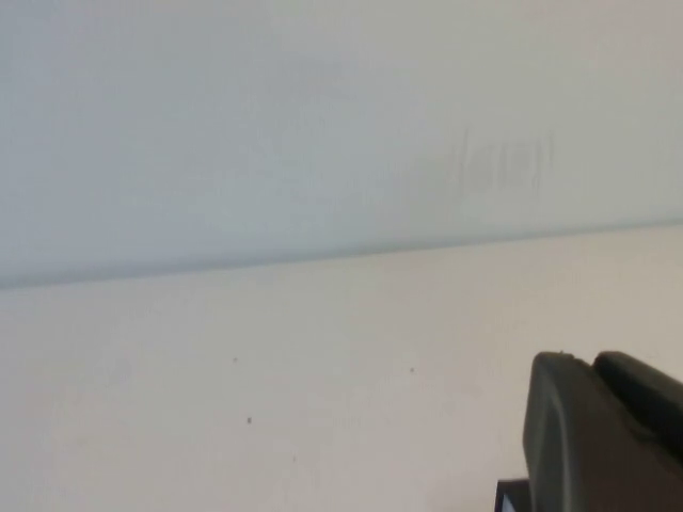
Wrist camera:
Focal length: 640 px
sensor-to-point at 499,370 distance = 22.9 inches
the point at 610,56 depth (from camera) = 28.8 inches
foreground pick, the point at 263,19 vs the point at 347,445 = the point at 347,445
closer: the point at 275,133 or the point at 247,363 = the point at 247,363
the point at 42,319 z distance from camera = 29.1 inches
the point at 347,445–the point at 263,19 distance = 17.3 inches
